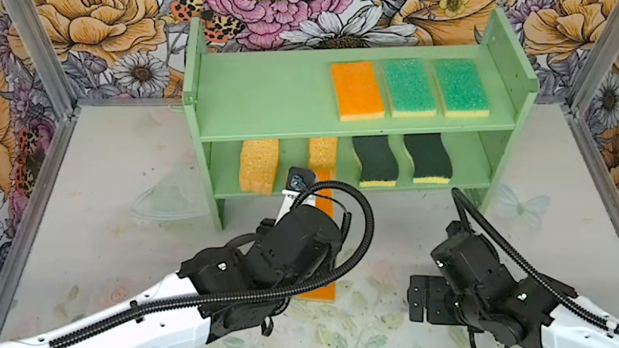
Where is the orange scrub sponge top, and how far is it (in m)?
(359, 97), 0.842 m
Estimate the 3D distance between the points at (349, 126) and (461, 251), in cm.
26.5
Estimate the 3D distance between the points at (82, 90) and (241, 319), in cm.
92.4
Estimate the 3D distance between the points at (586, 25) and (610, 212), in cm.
39.8
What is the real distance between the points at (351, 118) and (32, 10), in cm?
70.8
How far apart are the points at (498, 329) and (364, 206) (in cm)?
20.8
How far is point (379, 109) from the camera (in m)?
0.836
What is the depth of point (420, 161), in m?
0.952
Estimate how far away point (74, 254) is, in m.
0.993
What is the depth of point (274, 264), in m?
0.561
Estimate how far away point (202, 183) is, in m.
0.897
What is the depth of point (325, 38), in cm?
116.0
